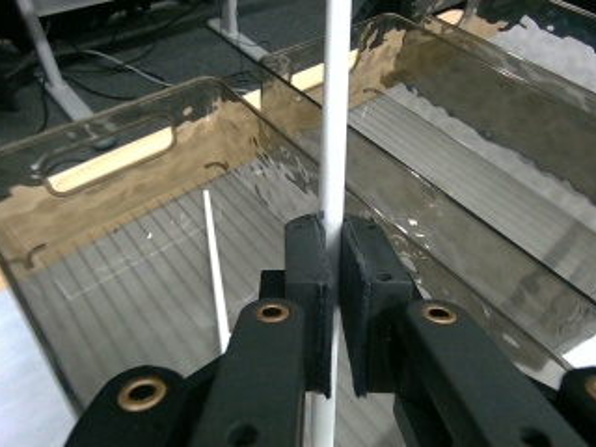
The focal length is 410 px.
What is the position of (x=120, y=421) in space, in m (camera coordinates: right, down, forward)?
(-0.023, 0.026, 0.052)

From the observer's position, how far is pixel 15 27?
1.44 metres

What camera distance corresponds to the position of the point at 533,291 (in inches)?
8.01

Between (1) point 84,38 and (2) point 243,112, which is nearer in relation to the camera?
(2) point 243,112

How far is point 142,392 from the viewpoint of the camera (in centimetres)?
5.8

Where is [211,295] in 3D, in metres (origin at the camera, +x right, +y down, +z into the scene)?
(-0.053, 0.044, 0.248)

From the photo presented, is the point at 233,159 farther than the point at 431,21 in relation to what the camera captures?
No

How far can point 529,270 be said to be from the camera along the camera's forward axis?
0.20 metres

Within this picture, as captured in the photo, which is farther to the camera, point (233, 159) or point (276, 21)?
point (276, 21)

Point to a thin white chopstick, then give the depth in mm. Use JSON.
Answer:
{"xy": [215, 270], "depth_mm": 258}

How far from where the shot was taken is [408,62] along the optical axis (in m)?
0.38

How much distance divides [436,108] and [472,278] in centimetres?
20.4

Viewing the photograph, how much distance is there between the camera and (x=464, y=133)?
1.200ft

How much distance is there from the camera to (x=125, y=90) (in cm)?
144.1

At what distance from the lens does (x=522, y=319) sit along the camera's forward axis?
0.712 feet

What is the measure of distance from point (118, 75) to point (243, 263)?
149.7cm

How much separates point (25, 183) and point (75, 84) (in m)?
1.44

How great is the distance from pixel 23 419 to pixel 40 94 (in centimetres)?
151.9
